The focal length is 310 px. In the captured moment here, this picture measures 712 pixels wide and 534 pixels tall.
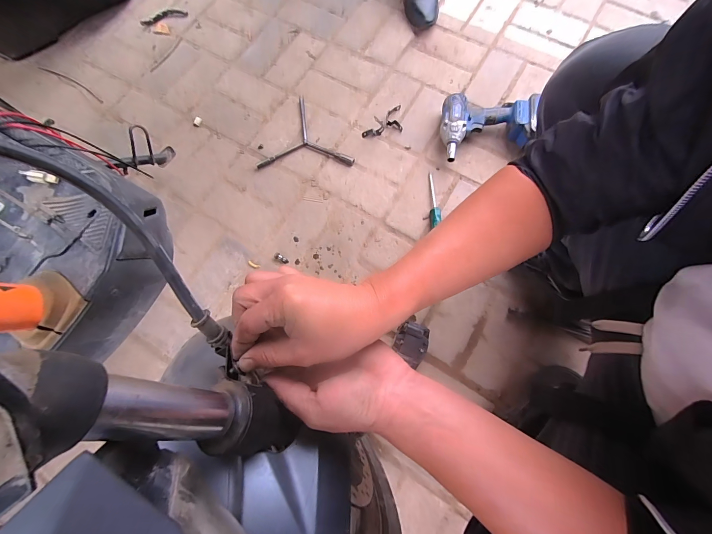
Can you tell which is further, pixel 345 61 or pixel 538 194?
pixel 345 61

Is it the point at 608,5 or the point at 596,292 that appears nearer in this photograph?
the point at 596,292

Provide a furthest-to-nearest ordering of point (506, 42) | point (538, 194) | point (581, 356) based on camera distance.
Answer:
point (506, 42)
point (581, 356)
point (538, 194)

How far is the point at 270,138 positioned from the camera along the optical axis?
0.781m

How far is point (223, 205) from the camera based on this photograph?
73.8 centimetres

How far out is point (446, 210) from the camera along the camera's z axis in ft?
2.325

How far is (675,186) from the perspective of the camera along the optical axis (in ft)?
0.656

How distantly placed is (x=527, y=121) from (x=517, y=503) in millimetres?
726

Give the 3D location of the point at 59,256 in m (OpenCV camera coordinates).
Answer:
(-0.340, -0.012, 0.353)

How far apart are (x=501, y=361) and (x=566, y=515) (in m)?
0.438

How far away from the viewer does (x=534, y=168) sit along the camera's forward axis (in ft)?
0.907

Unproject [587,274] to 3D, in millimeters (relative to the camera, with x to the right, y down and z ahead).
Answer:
(302, 9, 401)

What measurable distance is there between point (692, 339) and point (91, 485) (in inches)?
13.45

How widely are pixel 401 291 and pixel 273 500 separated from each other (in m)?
0.191

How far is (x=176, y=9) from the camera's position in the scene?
91.5 centimetres

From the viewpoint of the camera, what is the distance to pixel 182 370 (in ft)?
1.039

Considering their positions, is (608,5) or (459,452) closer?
(459,452)

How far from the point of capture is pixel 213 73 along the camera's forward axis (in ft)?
2.783

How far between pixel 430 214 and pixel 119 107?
87.5 cm

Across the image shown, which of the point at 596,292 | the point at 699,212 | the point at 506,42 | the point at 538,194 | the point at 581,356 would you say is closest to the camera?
the point at 699,212

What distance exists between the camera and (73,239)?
1.179 feet

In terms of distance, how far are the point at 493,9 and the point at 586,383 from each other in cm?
101.9

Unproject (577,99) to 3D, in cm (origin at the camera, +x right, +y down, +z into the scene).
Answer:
(21.9, -16.5, 30.4)
